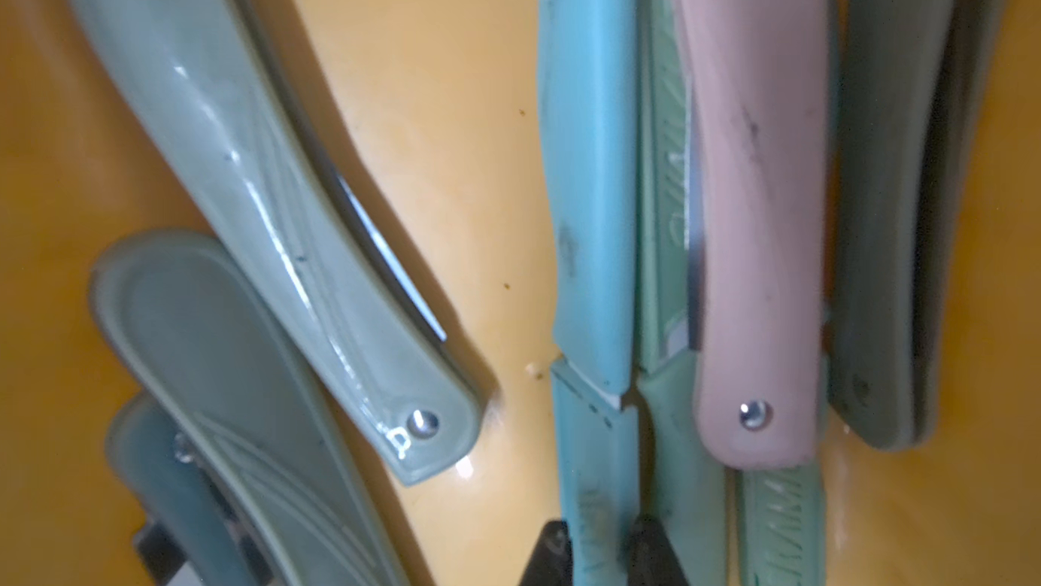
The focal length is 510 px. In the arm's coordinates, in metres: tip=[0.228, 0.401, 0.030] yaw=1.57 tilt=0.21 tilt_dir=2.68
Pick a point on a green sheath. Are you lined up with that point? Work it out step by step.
Green sheath: pixel (787, 564)
Going straight down, the gripper lands at: (589, 552)
Offset right in the image ≈ 0.043 m
Offset up in the image ≈ -0.011 m
Image right, in the arm's axes = (cos(yaw), sin(yaw)) = (cos(1.57), sin(1.57)) = (0.001, 1.000)
Image up, in the arm's axes = (-sin(yaw), cos(yaw)) = (-1.000, 0.001)
Move = offset right × image right + offset up × image up = 0.043 × (0.001, 1.000) + (-0.011) × (-1.000, 0.001) = (0.011, 0.043) m
Target = tip + move = (0.228, 0.401) + (0.011, 0.043) = (0.239, 0.444) m
Length of the move = √(0.011² + 0.043²) = 0.044 m
Lined up (within 0.02 m)? 0.044 ≥ 0.02, so no
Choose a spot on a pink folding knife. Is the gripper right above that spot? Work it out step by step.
Pink folding knife: pixel (754, 166)
Going straight down, the gripper lands at: (589, 552)
Offset right in the image ≈ 0.022 m
Offset up in the image ≈ 0.067 m
Image right, in the arm's axes = (cos(yaw), sin(yaw)) = (cos(1.57), sin(1.57)) = (0.001, 1.000)
Image up, in the arm's axes = (-sin(yaw), cos(yaw)) = (-1.000, 0.001)
Move = offset right × image right + offset up × image up = 0.022 × (0.001, 1.000) + 0.067 × (-1.000, 0.001) = (-0.067, 0.022) m
Target = tip + move = (0.228, 0.401) + (-0.067, 0.022) = (0.161, 0.423) m
Length of the move = √((-0.067)² + 0.022²) = 0.071 m
Lined up (within 0.02 m)? 0.071 ≥ 0.02, so no
